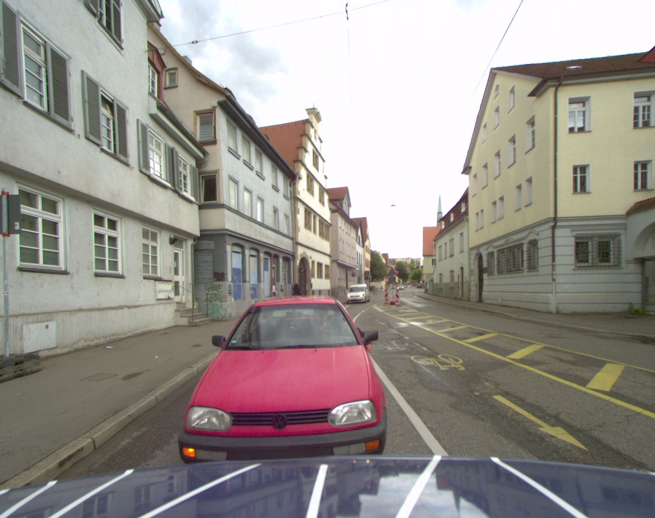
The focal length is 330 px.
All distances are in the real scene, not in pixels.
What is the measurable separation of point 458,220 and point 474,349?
84.3 ft

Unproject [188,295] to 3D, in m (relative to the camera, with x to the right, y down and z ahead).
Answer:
(-5.61, 1.49, 13.10)

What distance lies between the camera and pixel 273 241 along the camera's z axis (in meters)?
20.2

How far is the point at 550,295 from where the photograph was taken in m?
15.7

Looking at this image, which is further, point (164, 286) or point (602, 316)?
point (602, 316)

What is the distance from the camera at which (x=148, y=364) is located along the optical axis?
6603 millimetres

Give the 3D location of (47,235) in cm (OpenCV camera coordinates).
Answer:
(-607, -49, 718)

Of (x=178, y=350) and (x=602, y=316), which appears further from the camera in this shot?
(x=602, y=316)

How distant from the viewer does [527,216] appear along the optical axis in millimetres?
17905

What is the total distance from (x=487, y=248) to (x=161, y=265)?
840 inches

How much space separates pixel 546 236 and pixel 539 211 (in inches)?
55.2

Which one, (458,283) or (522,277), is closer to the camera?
(522,277)

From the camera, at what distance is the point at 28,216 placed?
6570 millimetres

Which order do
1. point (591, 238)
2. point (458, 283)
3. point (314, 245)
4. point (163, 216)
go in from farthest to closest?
point (458, 283), point (314, 245), point (591, 238), point (163, 216)

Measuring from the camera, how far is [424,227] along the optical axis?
6538cm

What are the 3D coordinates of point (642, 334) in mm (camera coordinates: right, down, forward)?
(9812, 2373, 10058)

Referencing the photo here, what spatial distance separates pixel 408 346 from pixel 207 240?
390 inches

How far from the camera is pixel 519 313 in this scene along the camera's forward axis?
16681 mm

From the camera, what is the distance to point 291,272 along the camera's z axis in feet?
77.0

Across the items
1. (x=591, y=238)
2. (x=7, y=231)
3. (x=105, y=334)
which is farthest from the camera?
(x=591, y=238)

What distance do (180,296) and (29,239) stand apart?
658cm

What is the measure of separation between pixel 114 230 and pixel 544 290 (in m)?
18.1

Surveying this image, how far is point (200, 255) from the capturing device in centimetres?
1450
